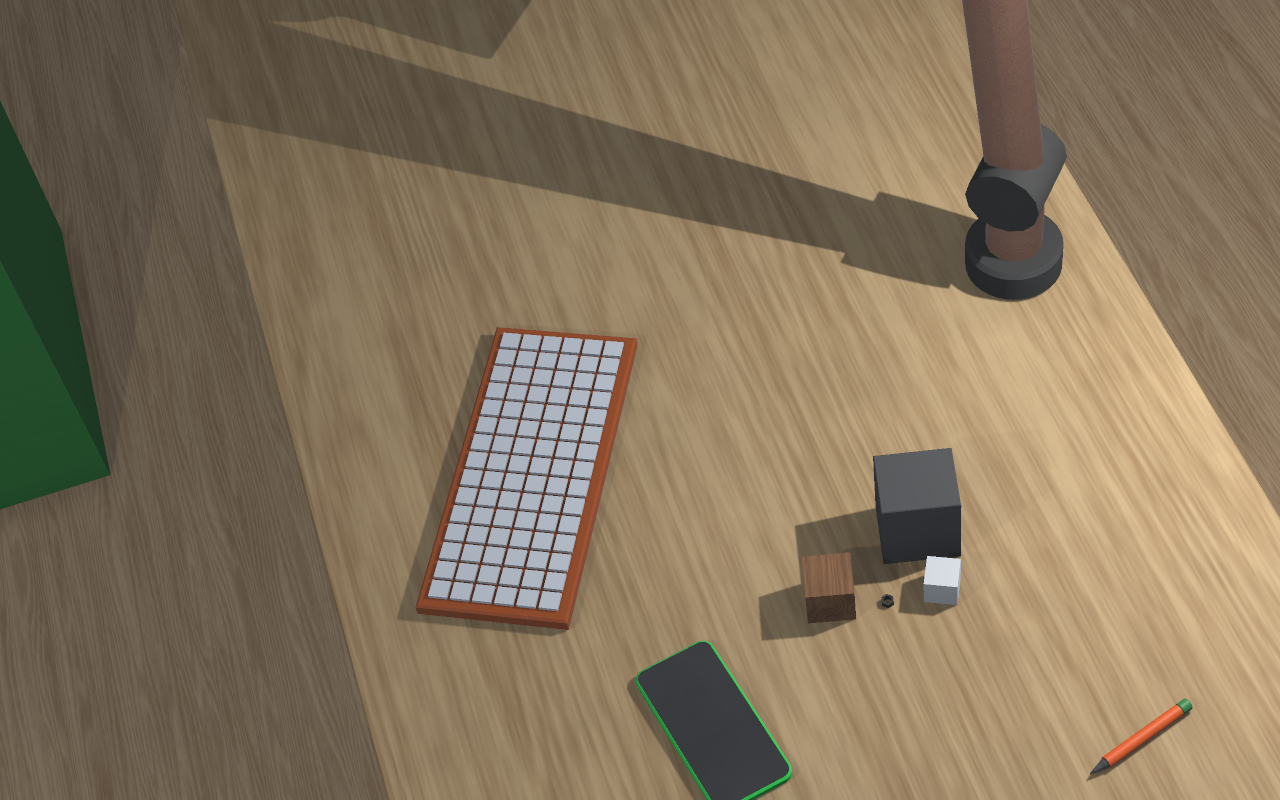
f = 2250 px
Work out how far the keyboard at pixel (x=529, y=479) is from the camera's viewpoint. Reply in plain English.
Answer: Looks like 1.93 m.
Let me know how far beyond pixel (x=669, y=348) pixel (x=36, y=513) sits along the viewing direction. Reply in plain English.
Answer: Roughly 0.75 m farther from the camera.
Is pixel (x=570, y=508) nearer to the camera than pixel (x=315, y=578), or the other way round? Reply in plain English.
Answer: Closer: pixel (x=570, y=508)
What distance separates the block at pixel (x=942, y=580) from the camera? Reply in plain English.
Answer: About 1.81 m from the camera.
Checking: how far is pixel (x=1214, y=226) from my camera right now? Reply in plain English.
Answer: Roughly 2.84 m.
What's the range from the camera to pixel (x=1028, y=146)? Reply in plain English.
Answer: Estimated at 1.89 m.
